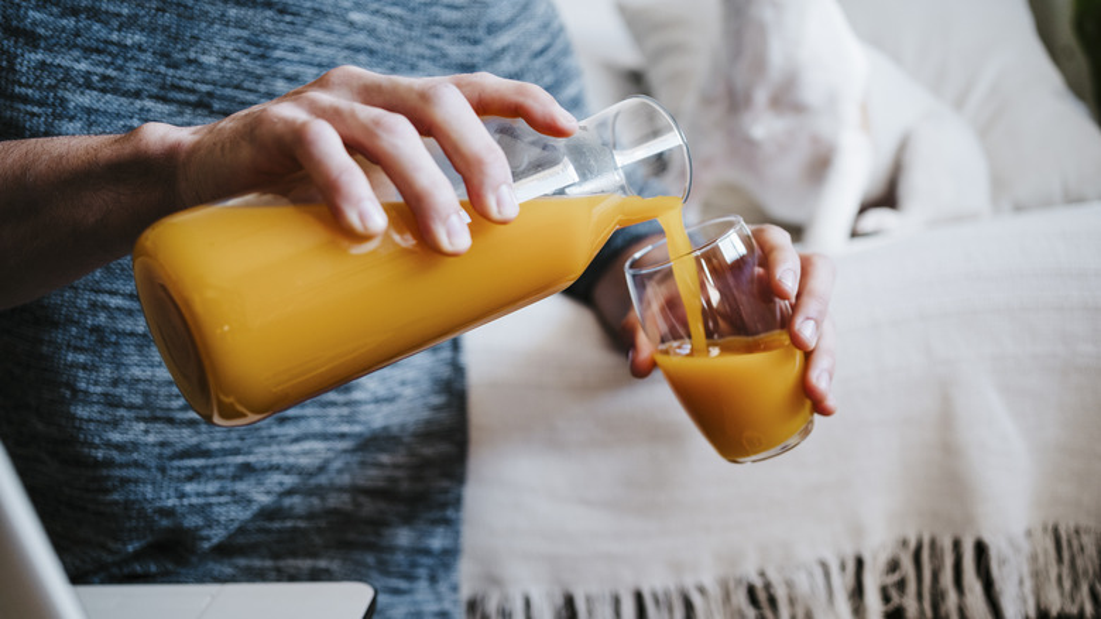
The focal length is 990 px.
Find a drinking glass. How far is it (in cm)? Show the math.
Position in the image: (724, 341)
Endpoints: (674, 236), (775, 454)
Apparent size = sqrt((775 - 674)^2 + (454 - 236)^2) = 240 px
Real size: about 10.3 cm
Depth = focal length * real size / apparent size = 990 * 10.3 / 240 = 42.5 cm
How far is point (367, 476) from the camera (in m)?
0.516
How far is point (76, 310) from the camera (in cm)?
43.4
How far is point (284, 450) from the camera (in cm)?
48.6
